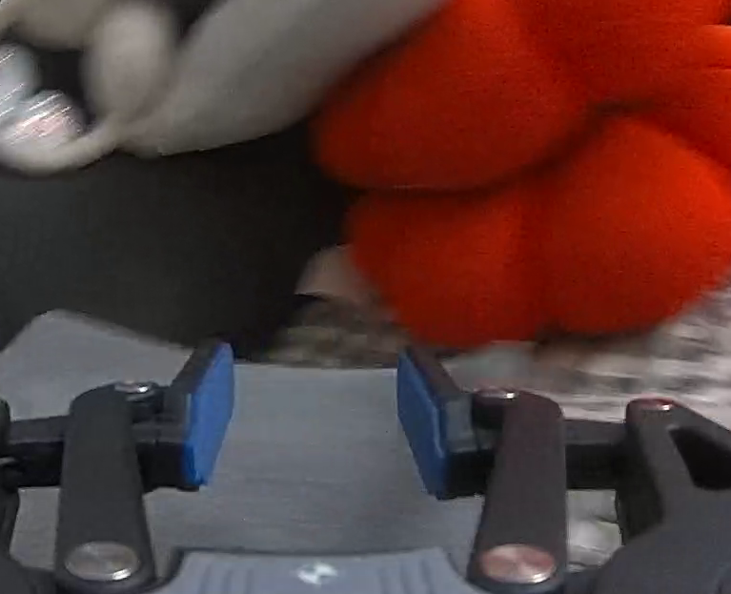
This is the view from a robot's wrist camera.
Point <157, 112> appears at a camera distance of 0.521 m.
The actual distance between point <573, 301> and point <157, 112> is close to 0.341 m.
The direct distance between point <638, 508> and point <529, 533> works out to 0.019 m.
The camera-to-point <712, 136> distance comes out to 0.394 m.
